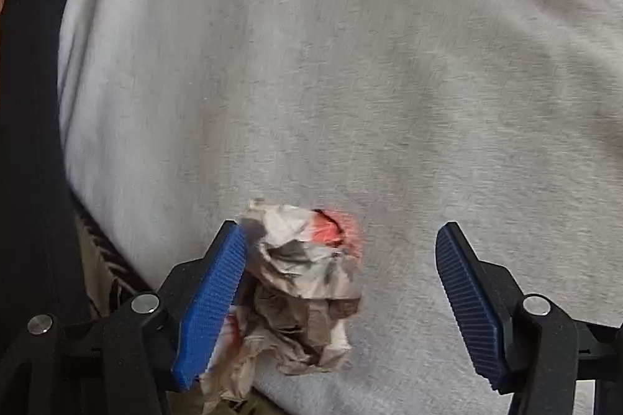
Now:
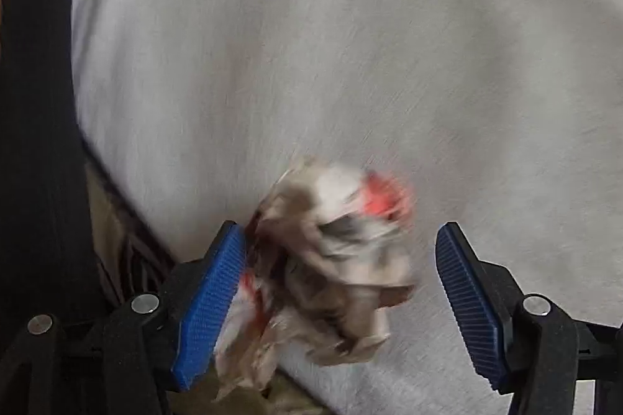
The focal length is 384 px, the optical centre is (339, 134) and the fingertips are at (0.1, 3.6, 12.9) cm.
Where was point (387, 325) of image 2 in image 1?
[346, 339]
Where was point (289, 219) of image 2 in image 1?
[249, 251]
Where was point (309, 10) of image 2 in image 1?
[264, 74]
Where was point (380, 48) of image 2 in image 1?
[325, 104]
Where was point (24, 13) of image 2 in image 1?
[16, 75]
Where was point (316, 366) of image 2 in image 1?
[290, 381]
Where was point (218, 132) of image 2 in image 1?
[193, 187]
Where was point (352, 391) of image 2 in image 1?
[327, 409]
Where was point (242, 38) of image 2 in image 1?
[210, 103]
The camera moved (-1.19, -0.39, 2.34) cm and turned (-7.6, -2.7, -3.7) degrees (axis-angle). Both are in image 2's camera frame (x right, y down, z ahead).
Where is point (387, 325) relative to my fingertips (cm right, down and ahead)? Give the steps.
In image 1: (346, 339)
Lens distortion: too large to triangulate
Depth by eye ≈ 14.0 cm
Right of the camera ≈ 2.0 cm
Down from the camera ≈ 7.7 cm
Offset = (right, down, depth) - fingertips = (2.0, 7.7, 14.0) - (0.1, 3.6, 12.9) = (1.9, 4.1, 1.1) cm
Between the fingers? no
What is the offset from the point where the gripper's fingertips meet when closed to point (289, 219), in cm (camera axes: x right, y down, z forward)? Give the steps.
In image 1: (249, 251)
Lens distortion: too large to triangulate
Depth by eye ≈ 10.6 cm
Right of the camera = (x - centre x) * depth / focal length = (289 - 339) * 10.6 / 384 = -1.4 cm
Down from the camera = (y - centre y) * depth / focal length = (219 - 134) * 10.6 / 384 = 2.3 cm
Offset = (right, down, depth) - fingertips = (-1.4, 2.3, 10.6) - (0.1, 3.6, 12.9) = (-1.5, -1.3, -2.3) cm
Between the fingers? no
